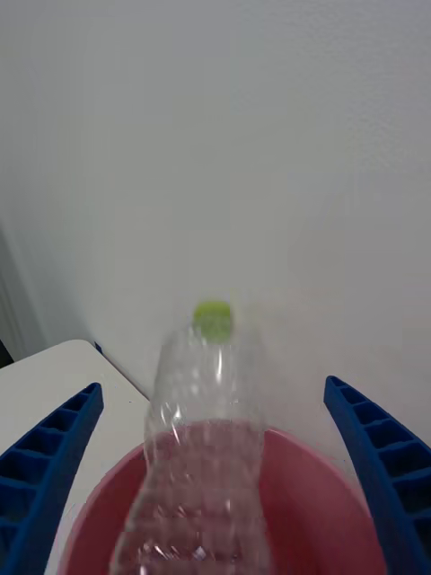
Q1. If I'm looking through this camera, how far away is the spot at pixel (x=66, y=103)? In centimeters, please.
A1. The depth is 45.1 centimeters.

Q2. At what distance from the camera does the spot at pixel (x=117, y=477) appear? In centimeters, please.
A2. I'd say 21.0 centimeters.

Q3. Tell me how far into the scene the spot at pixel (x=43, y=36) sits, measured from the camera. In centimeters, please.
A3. The camera is 43.8 centimeters from the spot at pixel (x=43, y=36).

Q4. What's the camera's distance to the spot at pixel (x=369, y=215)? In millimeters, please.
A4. That's 210 millimeters.

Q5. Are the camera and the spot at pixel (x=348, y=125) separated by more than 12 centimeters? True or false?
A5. true

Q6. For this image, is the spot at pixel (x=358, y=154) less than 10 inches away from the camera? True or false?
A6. true

